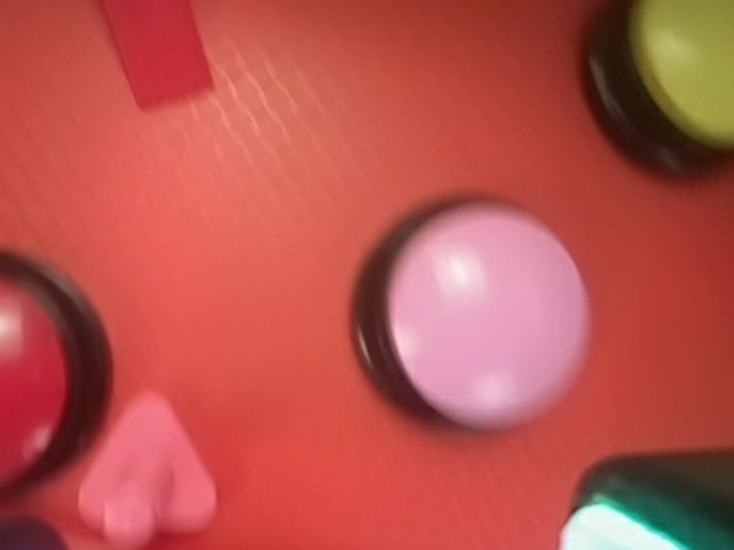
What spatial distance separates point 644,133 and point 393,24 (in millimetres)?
106

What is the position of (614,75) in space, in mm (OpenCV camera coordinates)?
(94, -76, 254)

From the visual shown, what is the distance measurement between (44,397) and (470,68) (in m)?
0.194

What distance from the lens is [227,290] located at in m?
0.236

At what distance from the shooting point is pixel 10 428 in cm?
18.6

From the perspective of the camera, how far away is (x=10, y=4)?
0.759ft

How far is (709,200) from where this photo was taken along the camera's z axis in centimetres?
27.1

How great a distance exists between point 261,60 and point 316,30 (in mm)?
24

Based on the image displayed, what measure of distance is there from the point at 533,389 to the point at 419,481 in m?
0.057

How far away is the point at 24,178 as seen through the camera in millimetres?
227

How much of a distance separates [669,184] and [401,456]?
15.4cm

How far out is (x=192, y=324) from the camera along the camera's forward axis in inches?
9.14

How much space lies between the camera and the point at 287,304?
23.9cm

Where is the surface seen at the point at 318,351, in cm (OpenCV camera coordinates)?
(-1.8, 2.8, 23.9)

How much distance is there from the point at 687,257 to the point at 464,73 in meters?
0.117

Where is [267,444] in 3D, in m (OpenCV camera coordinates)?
(-0.036, 0.061, 0.232)

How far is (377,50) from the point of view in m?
0.253

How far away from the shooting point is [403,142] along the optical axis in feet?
0.828
